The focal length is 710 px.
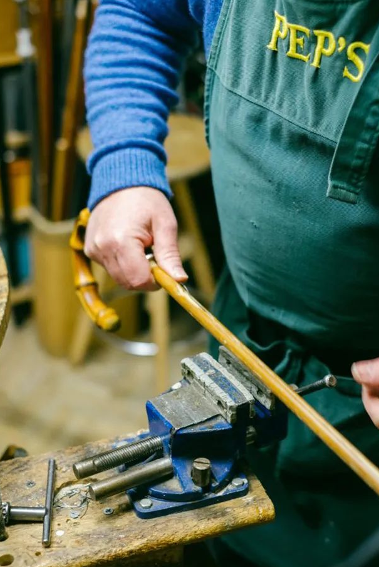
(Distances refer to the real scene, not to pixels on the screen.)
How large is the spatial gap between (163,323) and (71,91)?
78 centimetres

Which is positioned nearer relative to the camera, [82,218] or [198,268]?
[82,218]

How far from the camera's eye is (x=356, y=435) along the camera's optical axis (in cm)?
108

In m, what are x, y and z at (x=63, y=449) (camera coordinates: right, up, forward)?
(-0.18, -0.24, 1.01)

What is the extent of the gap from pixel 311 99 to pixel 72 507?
595mm

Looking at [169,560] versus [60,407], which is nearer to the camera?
[169,560]

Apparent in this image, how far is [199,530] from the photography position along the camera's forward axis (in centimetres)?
85

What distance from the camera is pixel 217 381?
36.4 inches

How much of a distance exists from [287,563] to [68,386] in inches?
57.7

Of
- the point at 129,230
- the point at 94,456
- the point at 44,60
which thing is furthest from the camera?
the point at 44,60

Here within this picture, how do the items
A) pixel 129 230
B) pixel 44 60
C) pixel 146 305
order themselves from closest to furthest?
pixel 129 230, pixel 44 60, pixel 146 305

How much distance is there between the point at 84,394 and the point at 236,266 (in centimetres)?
149

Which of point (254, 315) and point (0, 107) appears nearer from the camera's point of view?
point (254, 315)

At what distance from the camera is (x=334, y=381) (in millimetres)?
932

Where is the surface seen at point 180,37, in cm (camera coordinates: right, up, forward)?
(-2, 43, 126)

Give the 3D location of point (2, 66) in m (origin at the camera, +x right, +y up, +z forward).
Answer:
(-0.61, 0.70, 2.32)

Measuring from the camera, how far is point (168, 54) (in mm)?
1250

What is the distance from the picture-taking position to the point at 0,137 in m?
2.39

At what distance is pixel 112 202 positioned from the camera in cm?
113

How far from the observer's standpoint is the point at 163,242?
110 cm

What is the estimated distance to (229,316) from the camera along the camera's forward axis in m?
1.26

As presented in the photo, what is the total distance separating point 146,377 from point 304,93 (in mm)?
1818

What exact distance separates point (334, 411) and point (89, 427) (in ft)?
4.63
